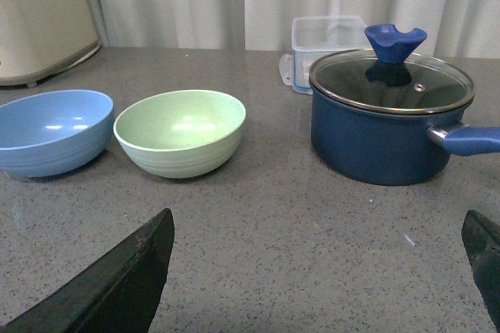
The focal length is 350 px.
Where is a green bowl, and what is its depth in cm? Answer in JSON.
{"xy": [179, 135], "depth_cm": 41.7}
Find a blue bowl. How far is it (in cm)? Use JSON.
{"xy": [54, 131], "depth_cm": 41.6}
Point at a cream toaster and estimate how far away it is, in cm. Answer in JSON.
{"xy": [48, 30], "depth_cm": 58.8}
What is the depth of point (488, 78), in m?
0.611
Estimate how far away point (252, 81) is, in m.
0.595
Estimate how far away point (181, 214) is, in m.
0.321
